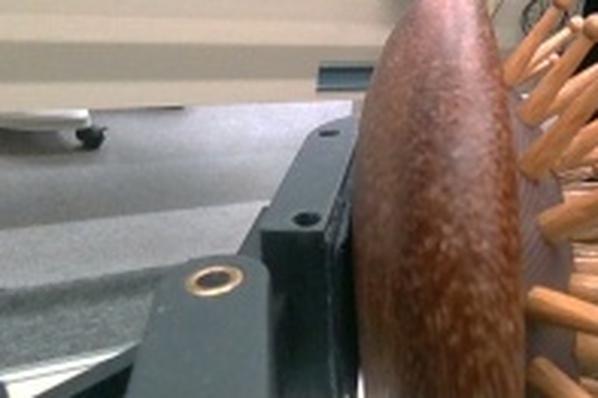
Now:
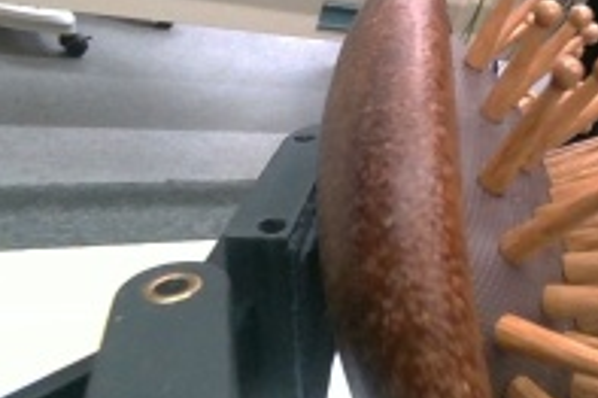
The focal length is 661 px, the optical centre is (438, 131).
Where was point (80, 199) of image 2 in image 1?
[105, 290]
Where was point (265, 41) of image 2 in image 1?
[277, 106]
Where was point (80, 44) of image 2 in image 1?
[96, 136]
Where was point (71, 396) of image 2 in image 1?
on the gripper
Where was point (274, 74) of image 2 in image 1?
[288, 138]
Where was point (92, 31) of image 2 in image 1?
[107, 122]
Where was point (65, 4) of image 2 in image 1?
[71, 103]
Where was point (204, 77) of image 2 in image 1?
[219, 151]
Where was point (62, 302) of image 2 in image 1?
out of view
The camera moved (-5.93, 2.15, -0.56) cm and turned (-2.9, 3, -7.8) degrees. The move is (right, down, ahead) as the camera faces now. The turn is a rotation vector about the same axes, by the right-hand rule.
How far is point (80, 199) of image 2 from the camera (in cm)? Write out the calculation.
Match in image 1: (105, 290)
Lens distortion: small
Without the rotation = (105, 290) rotated by (2.9, -3, 7.8) degrees = (47, 209)
Shift in x = 47 - 80 = -33 px
Pixels from centre = 47 - 438 = -391 px
Depth = (focal length * move right - pixels from centre * move ahead) / shift = (661 * (-5.93) - (-391) * (-0.56)) / (-33) = (-3919.73 - 218.96) / (-33) = -4138.69 / (-33) = 125.4 cm
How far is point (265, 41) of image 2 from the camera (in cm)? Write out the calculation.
Match in image 1: (277, 106)
Lens distortion: small
Without the rotation = (277, 106) rotated by (2.9, -3, 7.8) degrees = (246, 47)
Shift in x = 246 - 265 = -19 px
Pixels from centre = 246 - 438 = -192 px
Depth = (focal length * move right - pixels from centre * move ahead) / shift = (661 * (-5.93) - (-192) * (-0.56)) / (-19) = (-3919.73 - 107.52) / (-19) = -4027.25 / (-19) = 212.0 cm
